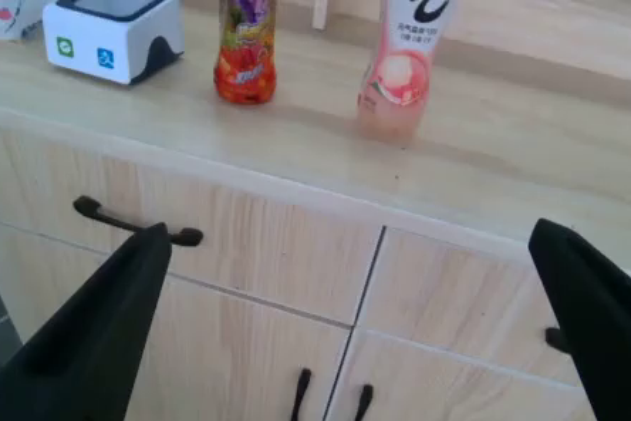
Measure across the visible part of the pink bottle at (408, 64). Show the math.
Actual size: about 4.9 cm
Endpoints: (375, 55), (429, 71)
Apparent size = sqrt((429 - 375)^2 + (71 - 55)^2) = 56 px
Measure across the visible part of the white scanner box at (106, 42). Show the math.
Actual size: about 13.8 cm
Endpoints: (44, 42), (184, 42)
Apparent size = 184 - 44 = 140 px
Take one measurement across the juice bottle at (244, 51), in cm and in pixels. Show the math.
Actual size: about 5.4 cm
Endpoints: (218, 51), (275, 52)
Apparent size = sqrt((275 - 218)^2 + (52 - 51)^2) = 57 px
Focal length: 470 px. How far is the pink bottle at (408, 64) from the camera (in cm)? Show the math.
Distance = focal length * actual size / apparent size = 470 * 4.9 / 56 = 41.1 cm
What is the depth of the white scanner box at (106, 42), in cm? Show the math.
Distance = focal length * actual size / apparent size = 470 * 13.8 / 140 = 46.3 cm
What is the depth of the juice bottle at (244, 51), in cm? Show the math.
Distance = focal length * actual size / apparent size = 470 * 5.4 / 57 = 44.5 cm
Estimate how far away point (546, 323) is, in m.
0.412
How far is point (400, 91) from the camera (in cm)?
41.7
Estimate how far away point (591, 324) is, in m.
0.095
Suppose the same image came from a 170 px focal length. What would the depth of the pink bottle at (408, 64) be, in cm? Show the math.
Distance = focal length * actual size / apparent size = 170 * 4.9 / 56 = 14.9 cm
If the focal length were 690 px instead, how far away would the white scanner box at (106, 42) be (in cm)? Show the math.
Distance = focal length * actual size / apparent size = 690 * 13.8 / 140 = 68.0 cm
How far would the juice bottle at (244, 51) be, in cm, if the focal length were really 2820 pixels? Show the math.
Distance = focal length * actual size / apparent size = 2820 * 5.4 / 57 = 267.2 cm
